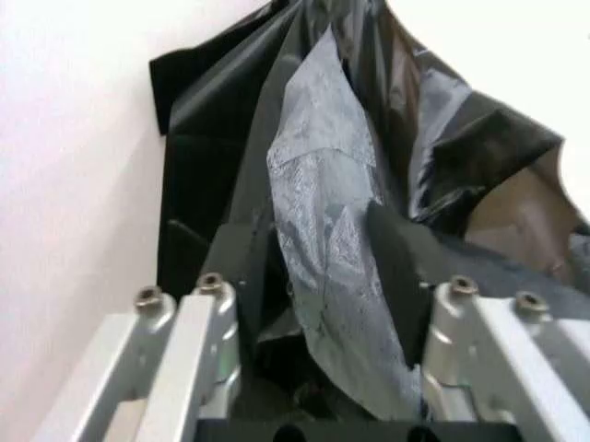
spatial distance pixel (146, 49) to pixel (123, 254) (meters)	0.156
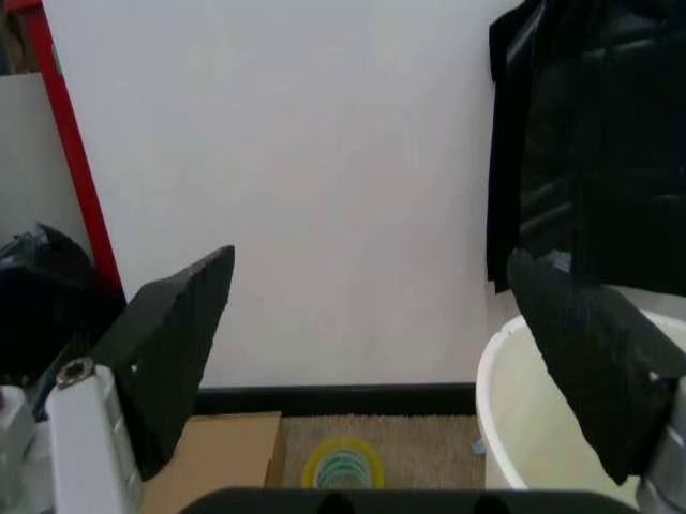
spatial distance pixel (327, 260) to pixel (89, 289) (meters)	0.475
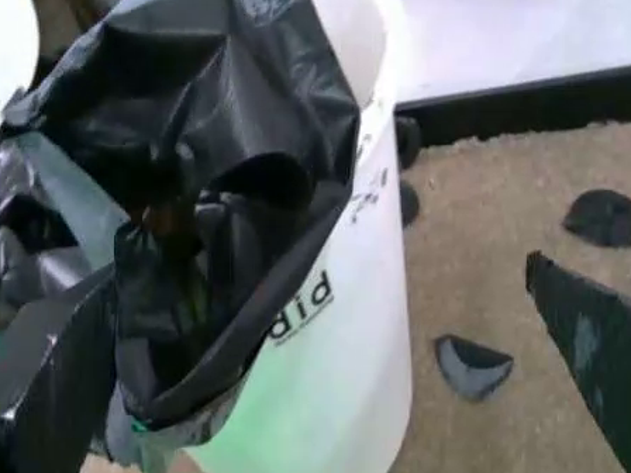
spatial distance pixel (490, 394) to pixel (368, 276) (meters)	0.224
